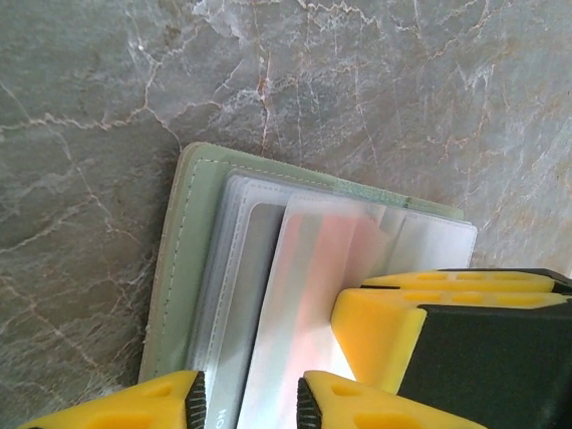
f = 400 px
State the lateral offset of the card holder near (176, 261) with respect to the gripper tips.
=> Something like 1.8 centimetres left.
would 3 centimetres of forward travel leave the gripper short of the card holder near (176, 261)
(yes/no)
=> no
